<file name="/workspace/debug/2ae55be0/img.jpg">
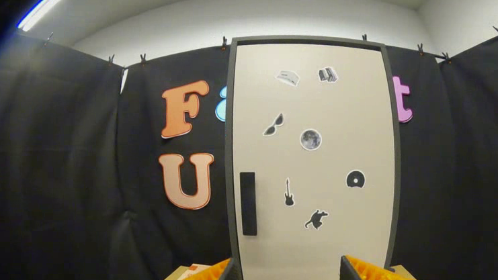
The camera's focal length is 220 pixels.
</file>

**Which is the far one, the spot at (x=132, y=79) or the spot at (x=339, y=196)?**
The spot at (x=132, y=79).

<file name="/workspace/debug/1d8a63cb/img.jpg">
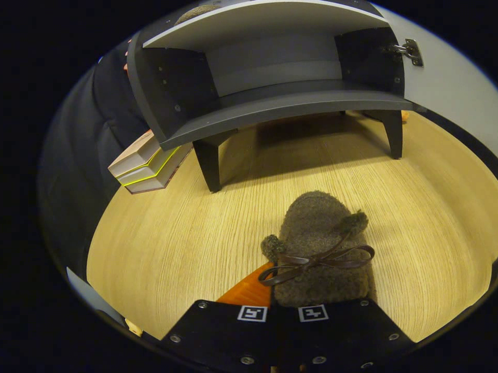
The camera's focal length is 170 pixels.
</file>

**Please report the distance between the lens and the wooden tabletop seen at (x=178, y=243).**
206 mm.

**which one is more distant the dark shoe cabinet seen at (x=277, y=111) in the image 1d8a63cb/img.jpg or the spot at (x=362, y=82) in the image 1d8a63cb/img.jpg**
The spot at (x=362, y=82) in the image 1d8a63cb/img.jpg.

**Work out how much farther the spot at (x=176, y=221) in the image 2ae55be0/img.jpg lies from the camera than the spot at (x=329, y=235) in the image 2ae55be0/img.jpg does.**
611 mm.

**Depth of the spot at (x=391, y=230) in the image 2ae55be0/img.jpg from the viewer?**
355 mm.

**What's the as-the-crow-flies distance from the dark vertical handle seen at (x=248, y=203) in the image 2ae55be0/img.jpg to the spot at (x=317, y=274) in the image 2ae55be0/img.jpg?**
239 mm.

